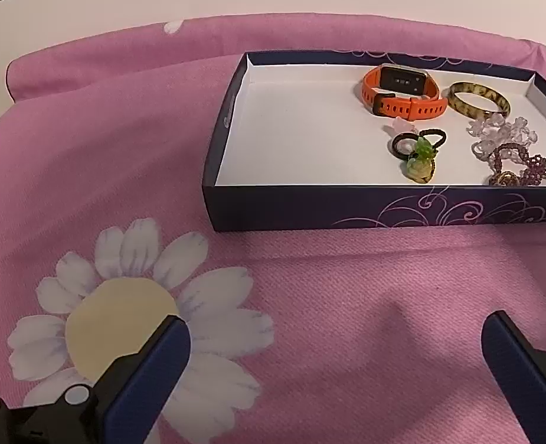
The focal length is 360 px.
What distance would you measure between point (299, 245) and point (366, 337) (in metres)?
0.060

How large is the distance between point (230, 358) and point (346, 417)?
0.177 feet

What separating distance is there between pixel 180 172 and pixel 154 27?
0.795ft

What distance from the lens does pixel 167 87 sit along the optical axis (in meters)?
0.312

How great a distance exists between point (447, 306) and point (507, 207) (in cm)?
7.2

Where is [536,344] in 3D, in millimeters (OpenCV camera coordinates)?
(122, 60, 132)

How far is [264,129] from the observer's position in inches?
10.04

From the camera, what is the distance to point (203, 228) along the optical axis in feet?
0.653

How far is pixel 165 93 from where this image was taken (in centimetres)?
30.5

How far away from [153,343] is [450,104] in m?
0.294

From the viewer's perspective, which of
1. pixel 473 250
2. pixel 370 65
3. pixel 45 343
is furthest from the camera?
pixel 370 65

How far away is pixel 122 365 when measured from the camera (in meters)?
0.083

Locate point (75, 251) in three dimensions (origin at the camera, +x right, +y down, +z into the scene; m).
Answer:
(-0.118, 0.017, 0.192)

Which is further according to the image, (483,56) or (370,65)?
(483,56)

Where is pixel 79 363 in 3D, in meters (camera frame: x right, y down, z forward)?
(-0.094, 0.065, 0.145)

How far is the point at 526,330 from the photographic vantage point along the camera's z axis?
0.138m

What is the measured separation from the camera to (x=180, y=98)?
11.69 inches

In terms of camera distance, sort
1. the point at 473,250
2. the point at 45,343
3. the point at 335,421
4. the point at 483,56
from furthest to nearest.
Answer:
the point at 483,56
the point at 473,250
the point at 45,343
the point at 335,421

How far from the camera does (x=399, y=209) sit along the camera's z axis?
0.587 feet

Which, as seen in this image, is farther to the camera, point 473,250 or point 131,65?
point 131,65

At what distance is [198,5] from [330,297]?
35.7 cm

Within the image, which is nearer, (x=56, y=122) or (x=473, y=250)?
(x=473, y=250)

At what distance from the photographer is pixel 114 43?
0.368m
